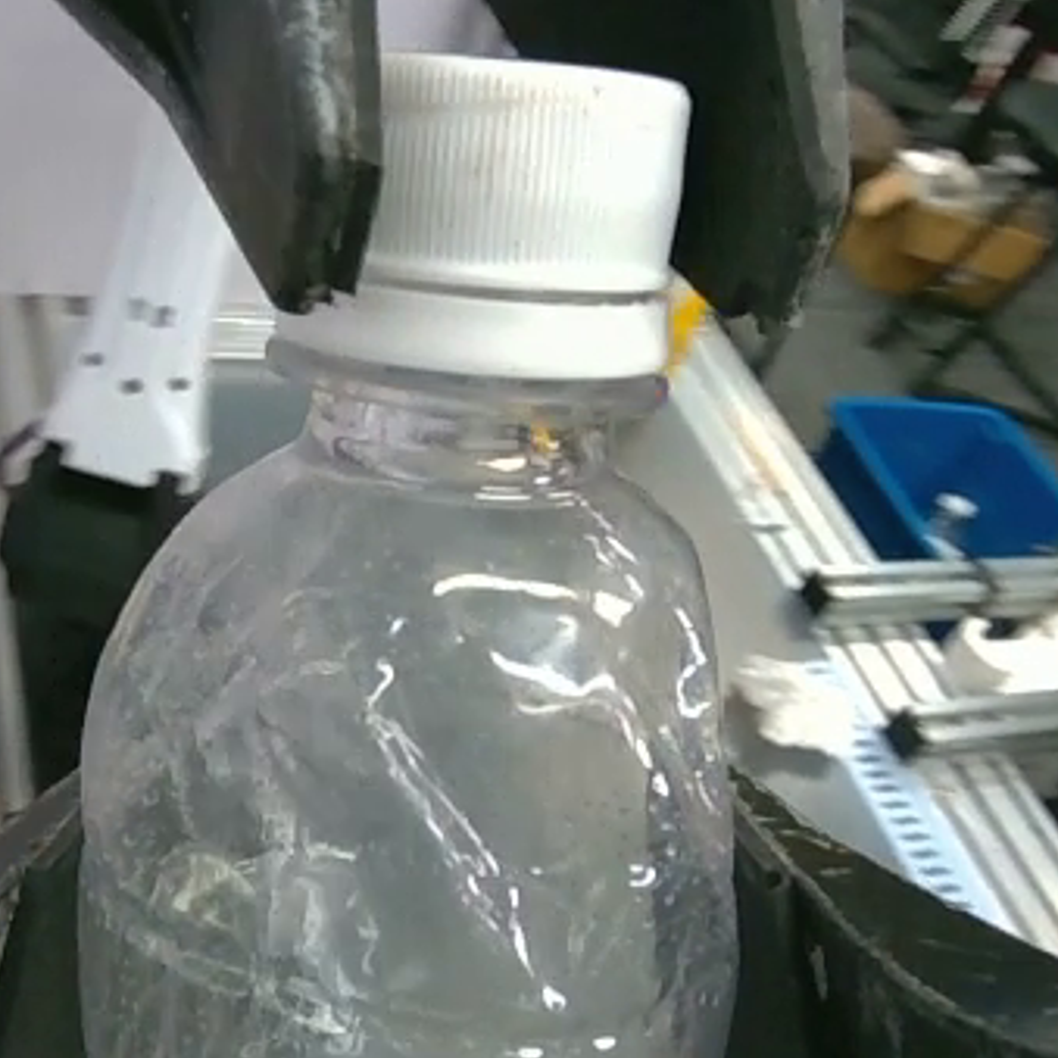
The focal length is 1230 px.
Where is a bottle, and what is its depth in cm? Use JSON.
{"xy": [410, 931], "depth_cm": 8.8}
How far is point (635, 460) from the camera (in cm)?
86.1
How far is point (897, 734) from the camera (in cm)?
74.1
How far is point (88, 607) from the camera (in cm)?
49.5
